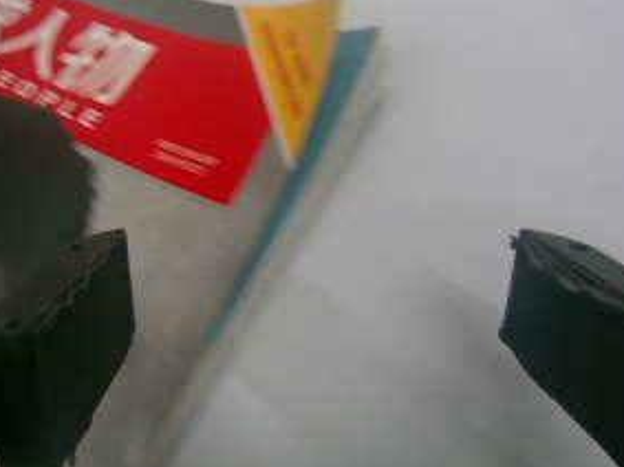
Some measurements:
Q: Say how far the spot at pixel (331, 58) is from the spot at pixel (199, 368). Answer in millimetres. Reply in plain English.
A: The Euclidean distance from the spot at pixel (331, 58) to the spot at pixel (199, 368) measures 102 millimetres.
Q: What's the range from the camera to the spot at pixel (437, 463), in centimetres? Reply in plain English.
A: The spot at pixel (437, 463) is at a depth of 10.1 centimetres.
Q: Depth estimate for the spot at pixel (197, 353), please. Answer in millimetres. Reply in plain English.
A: In this image, the depth of the spot at pixel (197, 353) is roughly 113 millimetres.
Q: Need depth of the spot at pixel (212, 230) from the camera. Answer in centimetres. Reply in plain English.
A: The camera is separated from the spot at pixel (212, 230) by 12.6 centimetres.
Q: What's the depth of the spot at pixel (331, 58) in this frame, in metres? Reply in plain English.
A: From the viewpoint of this photo, the spot at pixel (331, 58) is 0.152 metres away.
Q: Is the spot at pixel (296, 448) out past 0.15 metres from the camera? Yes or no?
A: No
